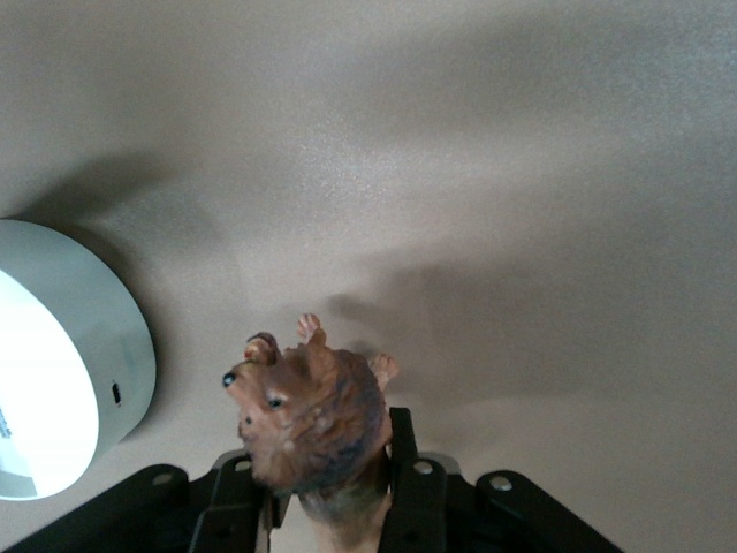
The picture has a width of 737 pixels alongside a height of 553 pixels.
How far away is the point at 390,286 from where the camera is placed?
170mm

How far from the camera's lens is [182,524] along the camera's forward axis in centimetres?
10.5

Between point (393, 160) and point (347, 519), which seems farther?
point (393, 160)

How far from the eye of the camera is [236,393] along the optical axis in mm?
98

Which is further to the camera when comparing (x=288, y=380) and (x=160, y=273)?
(x=160, y=273)

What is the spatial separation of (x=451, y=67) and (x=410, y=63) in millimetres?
14

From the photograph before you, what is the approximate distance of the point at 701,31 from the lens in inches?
5.13

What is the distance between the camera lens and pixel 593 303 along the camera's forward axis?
0.523ft

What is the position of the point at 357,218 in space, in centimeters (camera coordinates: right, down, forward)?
(-0.5, -2.3, 16.4)

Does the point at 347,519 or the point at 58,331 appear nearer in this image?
the point at 347,519

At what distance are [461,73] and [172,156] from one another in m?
0.109

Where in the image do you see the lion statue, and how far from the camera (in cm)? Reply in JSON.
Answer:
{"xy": [313, 424], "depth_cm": 9.8}

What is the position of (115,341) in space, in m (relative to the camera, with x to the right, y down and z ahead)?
(-0.102, 0.024, 0.177)

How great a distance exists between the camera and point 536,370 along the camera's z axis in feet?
0.561

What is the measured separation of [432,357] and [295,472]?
8.9 cm

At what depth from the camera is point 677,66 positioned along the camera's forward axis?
0.439 feet

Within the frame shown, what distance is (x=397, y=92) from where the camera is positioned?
0.149 m

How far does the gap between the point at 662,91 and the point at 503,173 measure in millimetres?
52
